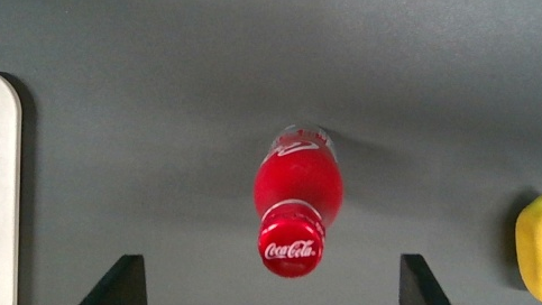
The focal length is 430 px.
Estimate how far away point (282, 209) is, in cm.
17.9
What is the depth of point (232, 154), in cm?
35.8
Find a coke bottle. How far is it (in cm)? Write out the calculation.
Location: (297, 182)
Endpoints: (254, 204), (342, 197)
Apparent span = sqrt((342 - 254)^2 + (204 - 197)^2) = 88 px
Actual span ≈ 4.6 cm
Distance = focal length * actual span / apparent span = 430 * 4.6 / 88 = 22.5 cm
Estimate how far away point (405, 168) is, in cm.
35.7
